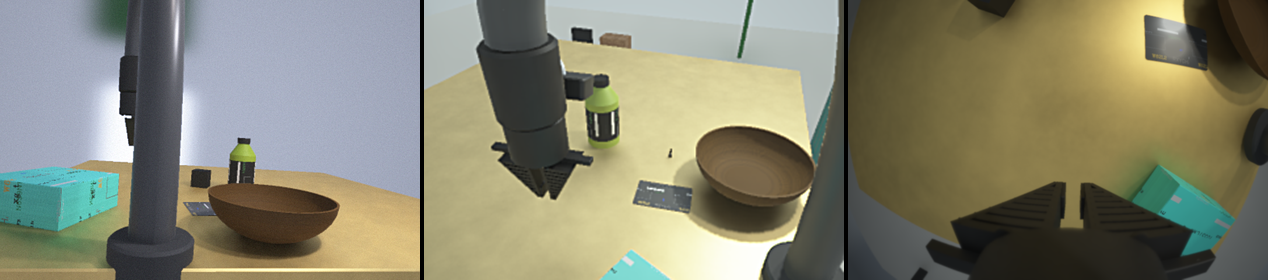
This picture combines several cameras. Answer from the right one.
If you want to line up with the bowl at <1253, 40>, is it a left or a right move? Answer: right
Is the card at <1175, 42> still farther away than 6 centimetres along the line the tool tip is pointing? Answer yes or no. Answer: Yes
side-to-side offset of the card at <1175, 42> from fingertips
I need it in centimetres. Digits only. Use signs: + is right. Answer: 11.3
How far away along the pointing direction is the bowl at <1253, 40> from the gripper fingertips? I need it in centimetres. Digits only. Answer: 9.5
